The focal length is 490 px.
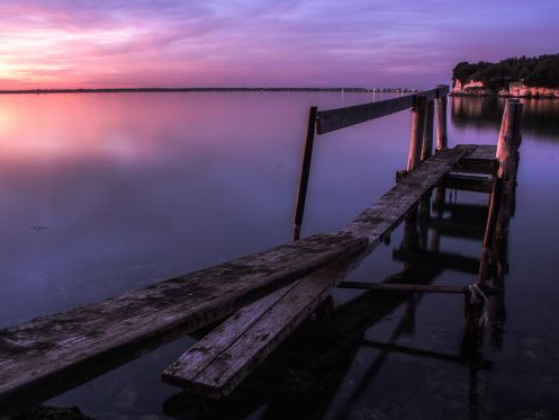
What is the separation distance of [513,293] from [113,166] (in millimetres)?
19461

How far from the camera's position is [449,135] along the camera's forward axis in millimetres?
38863

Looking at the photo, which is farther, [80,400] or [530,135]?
[530,135]

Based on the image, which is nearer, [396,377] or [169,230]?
[396,377]

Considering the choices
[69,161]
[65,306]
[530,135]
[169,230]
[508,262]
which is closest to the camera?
[65,306]

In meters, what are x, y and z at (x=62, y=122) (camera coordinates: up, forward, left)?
(9.74, 54.08, 24.11)

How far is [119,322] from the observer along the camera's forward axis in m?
2.31

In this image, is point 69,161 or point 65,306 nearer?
point 65,306

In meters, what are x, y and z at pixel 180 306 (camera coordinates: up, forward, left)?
(-0.50, 2.52, 0.51)

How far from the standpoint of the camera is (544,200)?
16.2m

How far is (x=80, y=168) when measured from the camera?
22.3m

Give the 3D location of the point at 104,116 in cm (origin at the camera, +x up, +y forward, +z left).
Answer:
(1241, 6487, 2333)

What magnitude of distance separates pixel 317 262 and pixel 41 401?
8.24 ft

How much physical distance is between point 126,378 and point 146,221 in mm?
7792

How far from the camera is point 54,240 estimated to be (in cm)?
1091

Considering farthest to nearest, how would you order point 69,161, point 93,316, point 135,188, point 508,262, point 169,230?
point 69,161 > point 135,188 > point 169,230 > point 508,262 > point 93,316

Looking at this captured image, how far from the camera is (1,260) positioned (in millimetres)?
9506

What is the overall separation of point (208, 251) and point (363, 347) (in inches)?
195

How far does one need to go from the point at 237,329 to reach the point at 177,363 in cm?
69

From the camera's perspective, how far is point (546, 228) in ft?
42.0

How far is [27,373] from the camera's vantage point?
1.84m

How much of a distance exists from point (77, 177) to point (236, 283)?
1896 centimetres

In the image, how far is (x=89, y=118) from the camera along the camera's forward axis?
60.2 m
